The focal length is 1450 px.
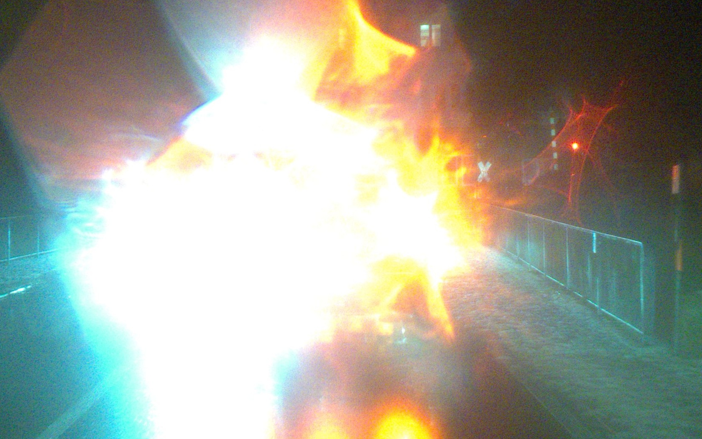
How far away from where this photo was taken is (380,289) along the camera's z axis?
13.2m

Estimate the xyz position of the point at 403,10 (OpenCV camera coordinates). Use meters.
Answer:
(2.65, -10.40, 72.76)

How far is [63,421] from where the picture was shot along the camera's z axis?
31.0 ft

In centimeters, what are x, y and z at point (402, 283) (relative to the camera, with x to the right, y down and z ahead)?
(48, 58, 1332)

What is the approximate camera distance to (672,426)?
29.6 feet

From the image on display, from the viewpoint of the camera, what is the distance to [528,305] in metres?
17.5

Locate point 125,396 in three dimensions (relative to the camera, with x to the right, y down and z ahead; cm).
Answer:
(-163, 126, 1048)

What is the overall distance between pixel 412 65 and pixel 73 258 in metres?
43.7

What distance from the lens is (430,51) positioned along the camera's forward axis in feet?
239

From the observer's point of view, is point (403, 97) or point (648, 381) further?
point (403, 97)

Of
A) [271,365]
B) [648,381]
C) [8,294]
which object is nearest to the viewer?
[648,381]

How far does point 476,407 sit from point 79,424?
2704 mm

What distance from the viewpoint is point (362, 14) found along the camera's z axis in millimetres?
73027

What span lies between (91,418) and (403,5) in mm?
64386

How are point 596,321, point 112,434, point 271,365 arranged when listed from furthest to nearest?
point 596,321 → point 271,365 → point 112,434

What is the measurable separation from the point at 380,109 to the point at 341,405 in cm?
6041

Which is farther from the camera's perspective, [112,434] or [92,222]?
[92,222]

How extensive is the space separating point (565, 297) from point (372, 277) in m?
5.62

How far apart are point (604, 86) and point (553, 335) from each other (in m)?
24.9

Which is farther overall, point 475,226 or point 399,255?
point 475,226

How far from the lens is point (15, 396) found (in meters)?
10.9

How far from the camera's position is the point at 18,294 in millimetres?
21637

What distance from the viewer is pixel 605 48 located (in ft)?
120
